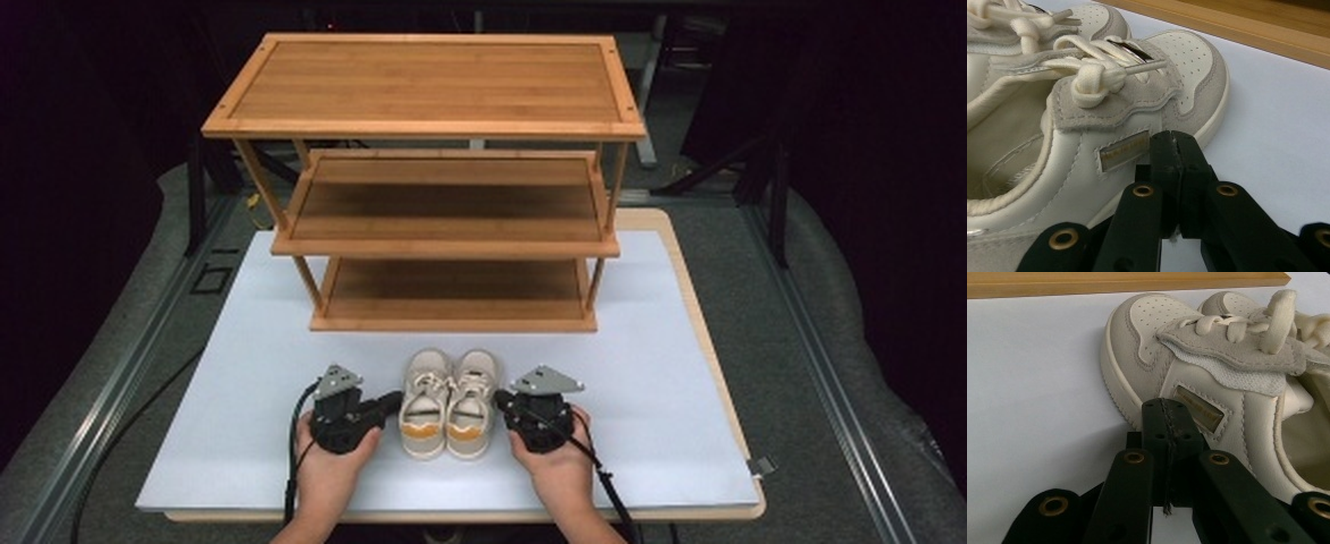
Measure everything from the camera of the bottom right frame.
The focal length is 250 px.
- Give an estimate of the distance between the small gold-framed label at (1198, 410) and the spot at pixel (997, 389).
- 101mm
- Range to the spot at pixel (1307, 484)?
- 90mm
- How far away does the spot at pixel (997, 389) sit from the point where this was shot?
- 123mm
